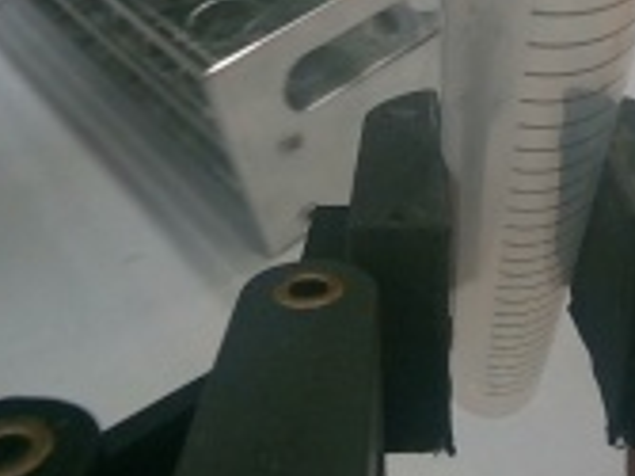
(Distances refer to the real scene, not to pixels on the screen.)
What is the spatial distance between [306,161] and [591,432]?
11.0 cm

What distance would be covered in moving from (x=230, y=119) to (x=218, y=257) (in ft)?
0.198

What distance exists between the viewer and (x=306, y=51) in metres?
0.223

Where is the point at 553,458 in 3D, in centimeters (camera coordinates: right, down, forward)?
(5.9, 5.5, 20.4)

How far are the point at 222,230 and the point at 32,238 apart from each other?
0.065 meters

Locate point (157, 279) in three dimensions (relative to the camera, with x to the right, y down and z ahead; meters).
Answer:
(-0.048, 0.012, 0.269)

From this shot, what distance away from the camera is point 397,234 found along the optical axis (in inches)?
2.86

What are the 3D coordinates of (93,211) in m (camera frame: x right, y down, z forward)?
(-0.074, -0.010, 0.294)

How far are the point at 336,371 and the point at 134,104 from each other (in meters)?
0.279

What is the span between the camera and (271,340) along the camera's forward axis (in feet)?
0.221

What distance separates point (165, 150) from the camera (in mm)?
306

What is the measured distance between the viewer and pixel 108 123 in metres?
0.323

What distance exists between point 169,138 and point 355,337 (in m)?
0.253

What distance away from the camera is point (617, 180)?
7.6 cm

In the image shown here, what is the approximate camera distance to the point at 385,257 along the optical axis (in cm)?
7.4

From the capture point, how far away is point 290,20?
21.7cm

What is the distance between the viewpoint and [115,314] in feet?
0.867
